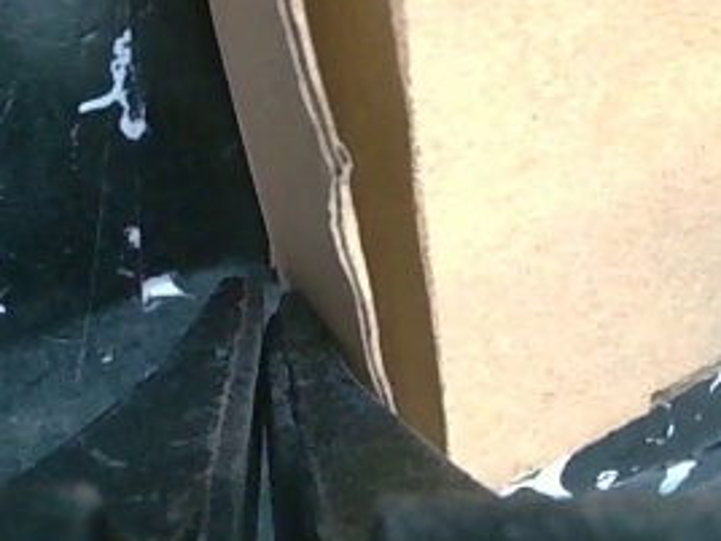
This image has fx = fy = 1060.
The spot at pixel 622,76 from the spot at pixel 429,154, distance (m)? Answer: About 0.022 m, straight-line.
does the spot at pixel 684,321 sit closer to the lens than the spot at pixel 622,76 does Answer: no
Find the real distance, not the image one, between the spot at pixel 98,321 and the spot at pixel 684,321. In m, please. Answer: Straight line: 0.082 m.
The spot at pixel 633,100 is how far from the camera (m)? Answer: Its depth is about 0.107 m.
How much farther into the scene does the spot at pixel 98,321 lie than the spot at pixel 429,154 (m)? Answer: by 0.059 m
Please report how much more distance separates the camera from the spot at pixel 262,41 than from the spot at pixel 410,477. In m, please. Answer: My estimate is 0.026 m.
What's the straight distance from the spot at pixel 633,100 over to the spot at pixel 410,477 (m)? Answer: Close to 0.047 m.
